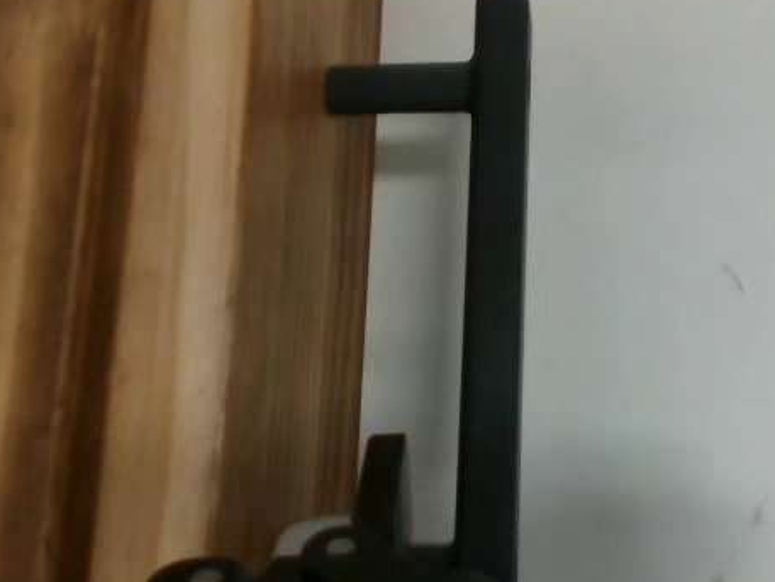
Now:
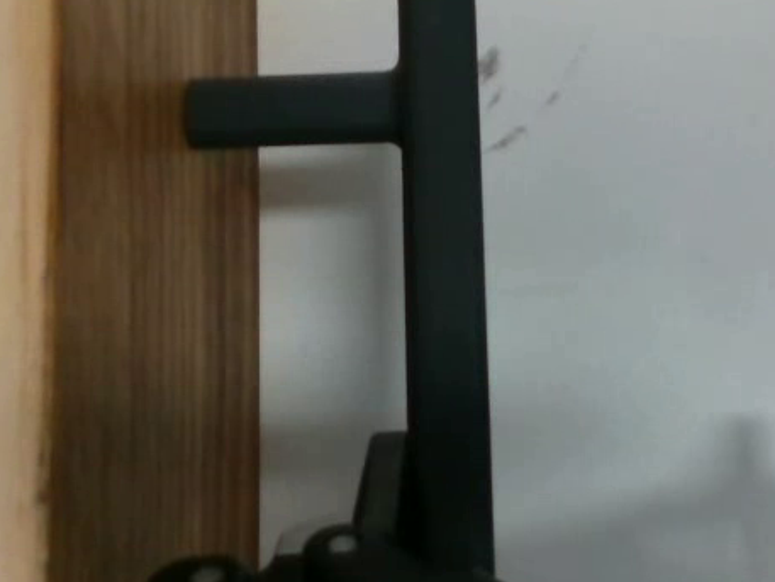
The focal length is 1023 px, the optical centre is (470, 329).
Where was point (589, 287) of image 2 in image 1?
out of view
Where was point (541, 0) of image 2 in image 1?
out of view
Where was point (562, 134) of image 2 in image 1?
out of view
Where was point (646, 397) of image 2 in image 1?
out of view
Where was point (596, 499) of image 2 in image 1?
out of view
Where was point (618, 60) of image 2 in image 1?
out of view
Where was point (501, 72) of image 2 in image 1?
out of view
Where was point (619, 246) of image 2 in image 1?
out of view
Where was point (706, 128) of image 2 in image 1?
out of view
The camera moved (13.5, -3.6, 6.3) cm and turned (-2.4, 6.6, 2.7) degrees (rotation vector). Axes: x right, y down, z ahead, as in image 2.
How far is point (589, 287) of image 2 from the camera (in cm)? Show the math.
In image 1: out of view, so can't triangulate
Depth by eye: about 24.7 cm
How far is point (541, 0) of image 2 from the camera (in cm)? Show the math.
In image 1: out of view, so can't triangulate
Depth by eye: about 25.9 cm
